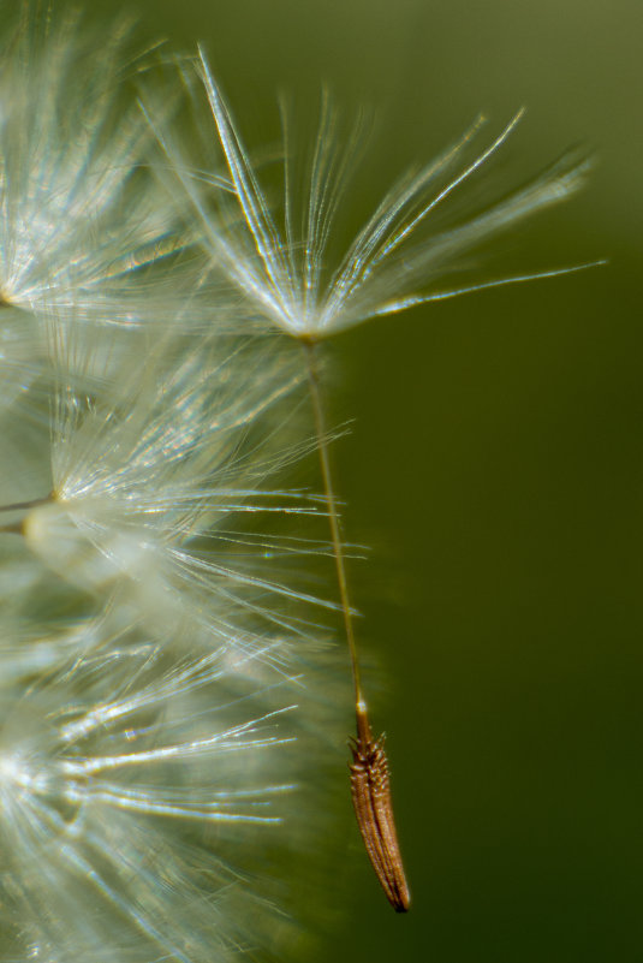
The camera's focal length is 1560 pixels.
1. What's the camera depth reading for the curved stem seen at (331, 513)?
About 0.03 metres.
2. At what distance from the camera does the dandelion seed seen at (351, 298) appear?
About 0.03 metres from the camera.
